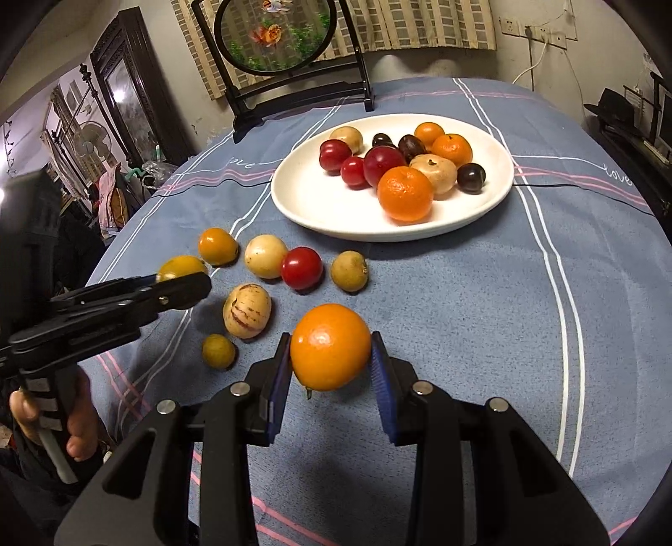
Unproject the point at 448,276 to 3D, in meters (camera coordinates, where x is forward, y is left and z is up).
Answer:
(0.168, -0.080, -0.001)

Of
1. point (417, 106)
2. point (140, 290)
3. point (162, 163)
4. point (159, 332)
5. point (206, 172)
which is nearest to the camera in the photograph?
point (140, 290)

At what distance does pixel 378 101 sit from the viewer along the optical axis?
479mm

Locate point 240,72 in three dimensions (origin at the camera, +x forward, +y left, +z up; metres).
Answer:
(0.944, 0.469, 1.027)

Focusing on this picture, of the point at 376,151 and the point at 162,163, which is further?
the point at 162,163

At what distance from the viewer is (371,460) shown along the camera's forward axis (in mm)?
110

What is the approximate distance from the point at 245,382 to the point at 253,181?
0.34 metres

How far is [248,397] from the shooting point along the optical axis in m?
0.07

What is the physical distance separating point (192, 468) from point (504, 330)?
21.7 centimetres

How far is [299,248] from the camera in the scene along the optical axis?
7.66 inches

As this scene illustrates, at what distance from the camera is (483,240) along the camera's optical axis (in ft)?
0.58

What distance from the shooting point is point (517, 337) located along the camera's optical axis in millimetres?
126

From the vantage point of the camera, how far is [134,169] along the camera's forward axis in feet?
4.50

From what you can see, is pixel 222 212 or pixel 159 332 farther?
pixel 222 212

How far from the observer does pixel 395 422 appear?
0.214 ft

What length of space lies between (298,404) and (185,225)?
31.4 cm

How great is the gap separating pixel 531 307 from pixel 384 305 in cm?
10.3
